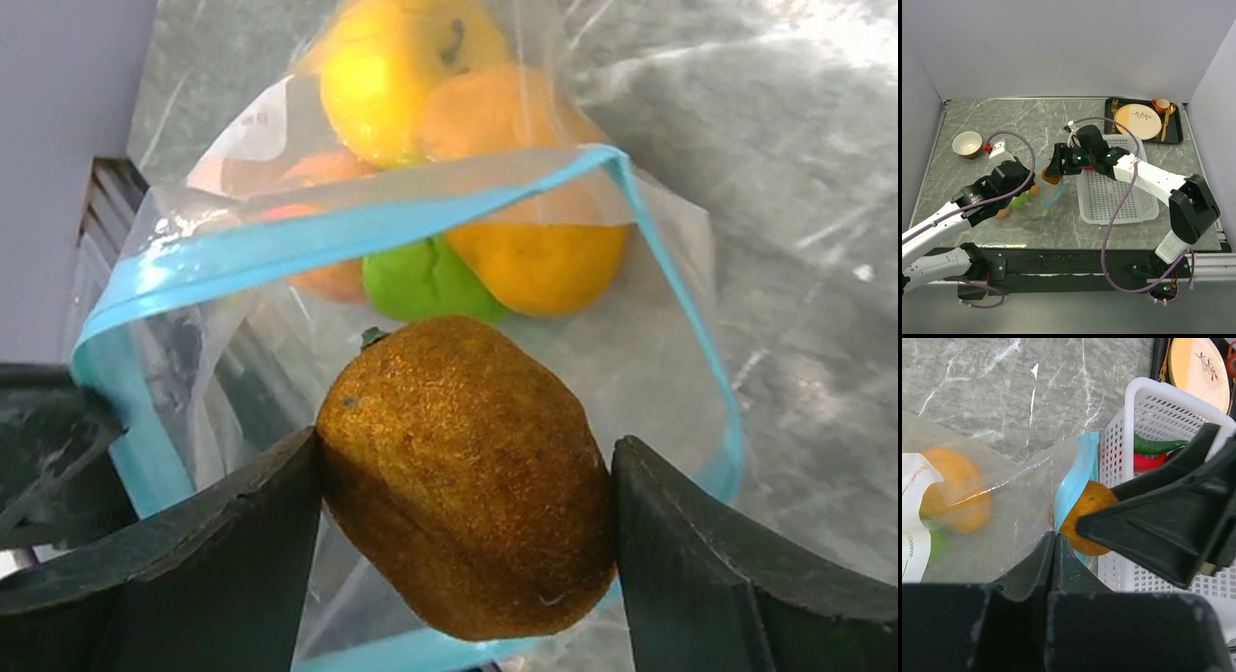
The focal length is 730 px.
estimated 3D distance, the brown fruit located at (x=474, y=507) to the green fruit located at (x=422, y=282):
17.4 centimeters.
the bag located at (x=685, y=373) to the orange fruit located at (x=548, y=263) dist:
7.3 centimeters.
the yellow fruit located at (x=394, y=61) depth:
28.0 centimeters.
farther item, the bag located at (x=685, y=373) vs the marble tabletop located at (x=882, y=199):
The bag.
